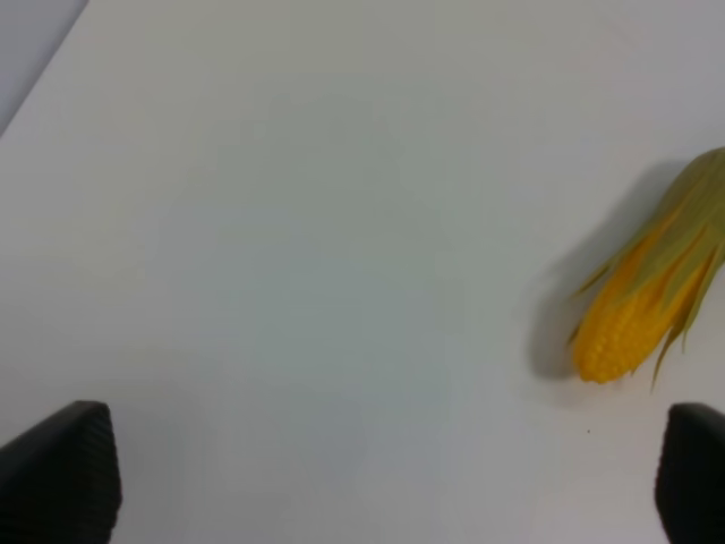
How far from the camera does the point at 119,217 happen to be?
0.43 m

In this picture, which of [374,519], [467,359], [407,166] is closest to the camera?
[374,519]

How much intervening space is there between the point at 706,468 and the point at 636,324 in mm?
282

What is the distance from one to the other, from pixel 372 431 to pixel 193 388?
102 millimetres

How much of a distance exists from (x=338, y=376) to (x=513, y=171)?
18.6cm

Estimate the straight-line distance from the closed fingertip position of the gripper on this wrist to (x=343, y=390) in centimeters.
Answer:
26.6

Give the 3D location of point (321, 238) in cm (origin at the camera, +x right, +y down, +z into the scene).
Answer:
(-3.0, -2.4, 43.3)

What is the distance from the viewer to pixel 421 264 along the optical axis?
430 mm

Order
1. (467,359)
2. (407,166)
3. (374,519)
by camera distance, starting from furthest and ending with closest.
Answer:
(407,166)
(467,359)
(374,519)

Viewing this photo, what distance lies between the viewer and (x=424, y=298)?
41.9cm

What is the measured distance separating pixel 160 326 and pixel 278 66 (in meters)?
0.20

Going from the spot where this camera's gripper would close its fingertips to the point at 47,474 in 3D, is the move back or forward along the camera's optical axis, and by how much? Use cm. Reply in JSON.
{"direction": "back", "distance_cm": 2.4}

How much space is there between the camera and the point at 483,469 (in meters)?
0.37

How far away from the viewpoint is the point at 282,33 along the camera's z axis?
49.4cm

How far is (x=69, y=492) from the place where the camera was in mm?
106

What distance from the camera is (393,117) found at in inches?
18.62

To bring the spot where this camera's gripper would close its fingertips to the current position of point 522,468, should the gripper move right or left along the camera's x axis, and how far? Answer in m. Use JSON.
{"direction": "right", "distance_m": 0.080}

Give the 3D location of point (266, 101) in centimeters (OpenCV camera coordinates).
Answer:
(-7.0, -11.9, 47.0)

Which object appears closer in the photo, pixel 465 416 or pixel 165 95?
pixel 465 416

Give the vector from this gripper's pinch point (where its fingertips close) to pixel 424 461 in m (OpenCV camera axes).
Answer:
(0.026, 0.070, 0.247)

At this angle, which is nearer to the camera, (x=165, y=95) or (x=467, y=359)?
(x=467, y=359)

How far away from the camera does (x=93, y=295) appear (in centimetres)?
40.5

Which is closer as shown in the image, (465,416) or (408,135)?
(465,416)

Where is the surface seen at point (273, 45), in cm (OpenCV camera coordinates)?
(-6.7, -16.3, 48.9)

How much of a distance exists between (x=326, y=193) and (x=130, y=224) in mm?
123

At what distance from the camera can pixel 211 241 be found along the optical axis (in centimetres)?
42.7

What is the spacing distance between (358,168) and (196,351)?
16.0cm
